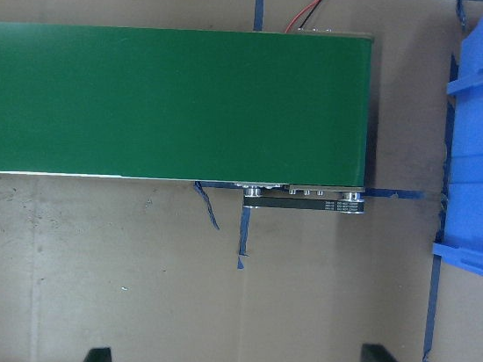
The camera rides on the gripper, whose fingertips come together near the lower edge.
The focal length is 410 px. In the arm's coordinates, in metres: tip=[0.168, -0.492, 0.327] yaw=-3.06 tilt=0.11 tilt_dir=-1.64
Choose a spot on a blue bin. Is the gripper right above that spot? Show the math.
Blue bin: pixel (460, 248)
Spot straight below the gripper: (210, 256)
Offset right in the picture ≈ 0.272 m
Offset up in the picture ≈ 0.009 m
Picture right, in the arm's axes = (cos(yaw), sin(yaw)) = (cos(-3.06), sin(-3.06)) = (-0.997, -0.082)
Picture up, in the arm's axes = (-sin(yaw), cos(yaw)) = (0.082, -0.997)
Move = offset right × picture right + offset up × picture up = 0.272 × (-0.997, -0.082) + 0.009 × (0.082, -0.997) = (-0.270, -0.031) m
New position = tip + move = (0.168, -0.492) + (-0.270, -0.031) = (-0.102, -0.523) m
Distance to move = √((-0.270)² + (-0.031)²) = 0.272 m
Lined up (within 0.02 m)? 0.272 ≥ 0.02, so no
